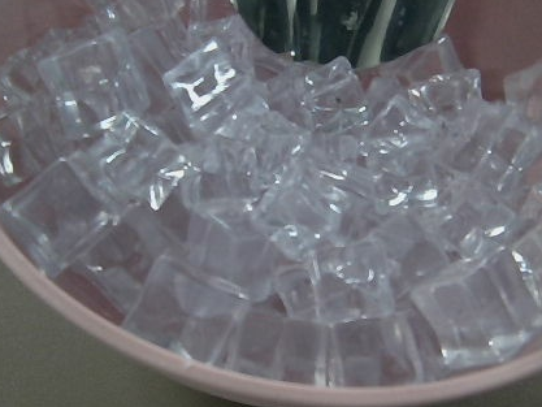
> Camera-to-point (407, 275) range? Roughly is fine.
17 cm
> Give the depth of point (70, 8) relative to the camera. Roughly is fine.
20 cm
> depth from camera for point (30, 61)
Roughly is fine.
18 cm
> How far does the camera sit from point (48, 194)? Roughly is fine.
16 cm
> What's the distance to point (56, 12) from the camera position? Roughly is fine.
19 cm
